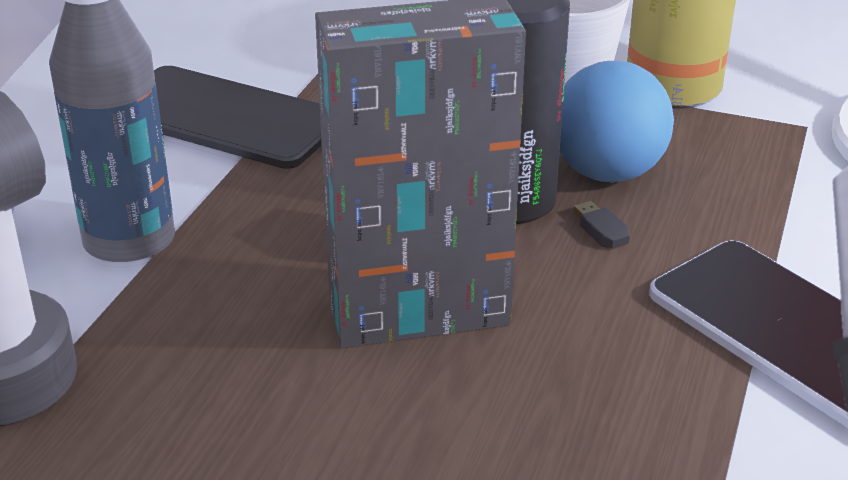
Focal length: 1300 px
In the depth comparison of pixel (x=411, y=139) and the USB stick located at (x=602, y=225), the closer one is pixel (x=411, y=139).
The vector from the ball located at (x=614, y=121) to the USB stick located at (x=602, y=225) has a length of 6 cm.
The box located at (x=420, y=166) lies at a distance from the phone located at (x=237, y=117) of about 26 cm.
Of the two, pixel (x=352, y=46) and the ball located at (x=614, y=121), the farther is the ball located at (x=614, y=121).
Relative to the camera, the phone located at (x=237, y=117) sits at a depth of 84 cm.
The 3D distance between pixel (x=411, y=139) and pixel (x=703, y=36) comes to 31 cm.
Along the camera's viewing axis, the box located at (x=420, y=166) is 61 cm out.
